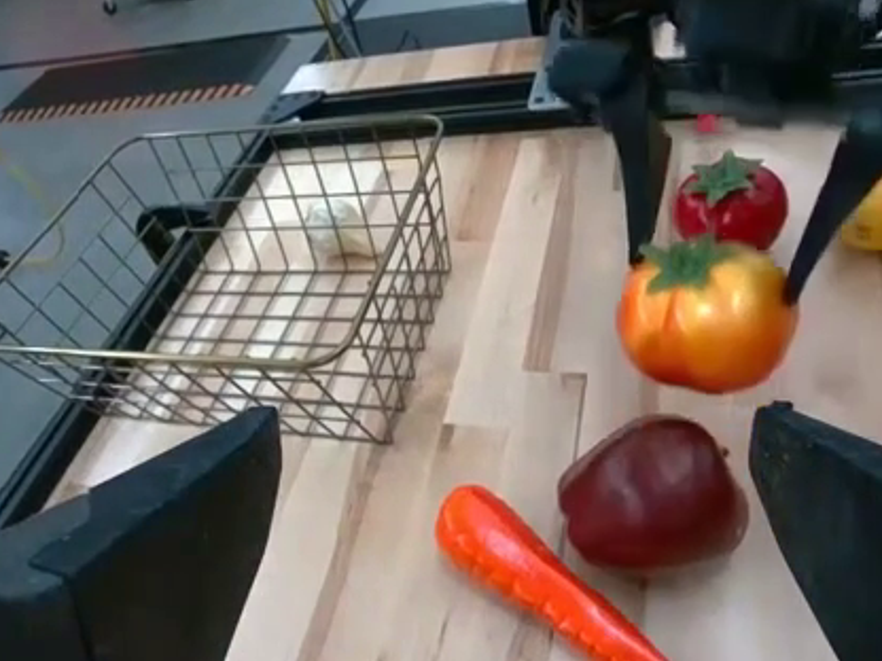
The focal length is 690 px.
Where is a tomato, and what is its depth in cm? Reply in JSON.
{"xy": [702, 312], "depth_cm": 29.8}
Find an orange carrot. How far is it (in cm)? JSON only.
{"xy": [490, 543], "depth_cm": 34.2}
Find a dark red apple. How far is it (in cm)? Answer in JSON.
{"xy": [651, 496], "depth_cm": 30.6}
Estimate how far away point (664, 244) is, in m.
0.502
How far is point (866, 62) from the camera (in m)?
0.569
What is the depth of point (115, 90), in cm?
320.5
